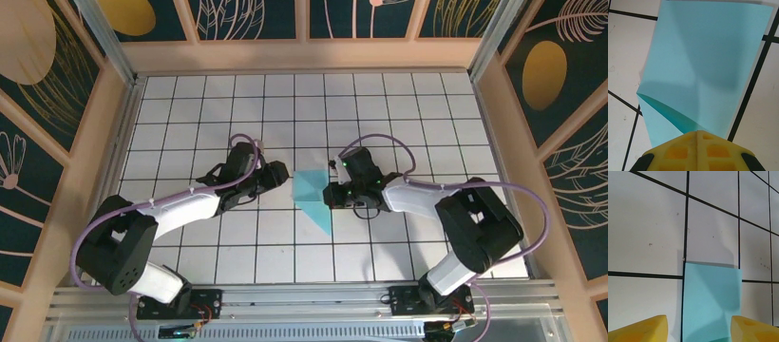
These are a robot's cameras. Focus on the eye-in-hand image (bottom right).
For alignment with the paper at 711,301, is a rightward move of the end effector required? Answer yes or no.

Yes.

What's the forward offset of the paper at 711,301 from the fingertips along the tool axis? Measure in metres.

0.088m.

